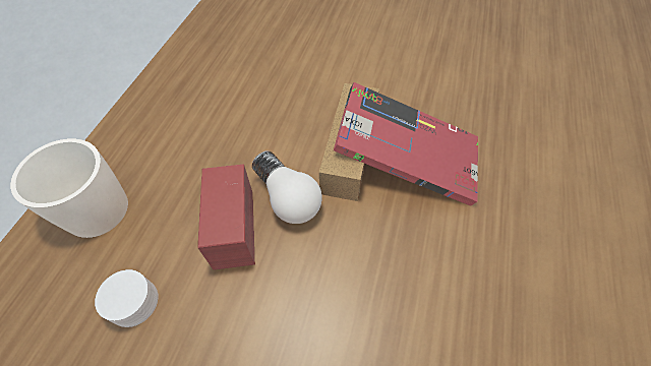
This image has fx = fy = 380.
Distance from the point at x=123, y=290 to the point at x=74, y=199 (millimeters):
82
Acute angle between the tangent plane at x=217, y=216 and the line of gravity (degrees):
90
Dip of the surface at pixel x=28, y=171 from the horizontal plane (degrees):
89
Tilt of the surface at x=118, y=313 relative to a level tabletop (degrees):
1
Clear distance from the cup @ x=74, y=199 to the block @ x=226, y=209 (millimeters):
80
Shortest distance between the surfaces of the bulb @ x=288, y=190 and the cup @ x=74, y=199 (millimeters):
123
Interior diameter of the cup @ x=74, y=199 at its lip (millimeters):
62
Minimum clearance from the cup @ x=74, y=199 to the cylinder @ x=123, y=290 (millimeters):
55
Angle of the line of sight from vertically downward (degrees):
33
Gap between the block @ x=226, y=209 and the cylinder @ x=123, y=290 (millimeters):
49
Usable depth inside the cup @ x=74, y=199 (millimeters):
58
